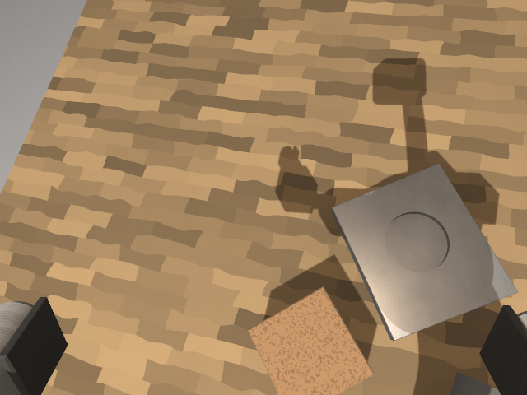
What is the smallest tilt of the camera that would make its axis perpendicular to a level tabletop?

about 21°

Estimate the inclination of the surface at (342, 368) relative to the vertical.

about 90°

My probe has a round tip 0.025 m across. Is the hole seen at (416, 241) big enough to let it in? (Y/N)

Y

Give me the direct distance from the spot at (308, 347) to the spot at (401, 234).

about 0.118 m

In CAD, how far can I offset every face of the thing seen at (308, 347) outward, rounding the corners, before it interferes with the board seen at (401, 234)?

about 0.025 m

